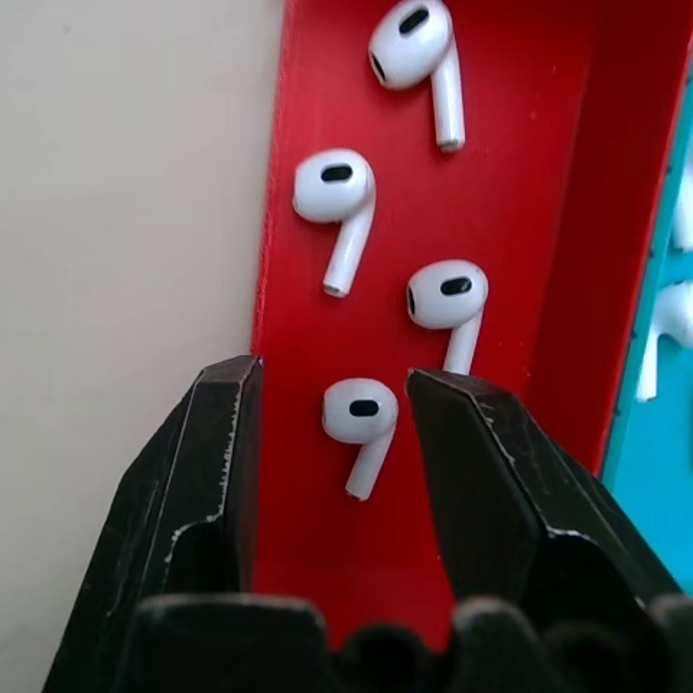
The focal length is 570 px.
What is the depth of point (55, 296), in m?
0.120
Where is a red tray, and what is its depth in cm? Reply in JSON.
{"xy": [573, 83], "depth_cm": 12.1}
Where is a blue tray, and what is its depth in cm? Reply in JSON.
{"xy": [664, 484], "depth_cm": 14.4}
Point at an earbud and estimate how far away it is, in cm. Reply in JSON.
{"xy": [413, 46], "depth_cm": 11.2}
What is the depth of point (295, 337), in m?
0.127
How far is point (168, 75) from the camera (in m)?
0.115
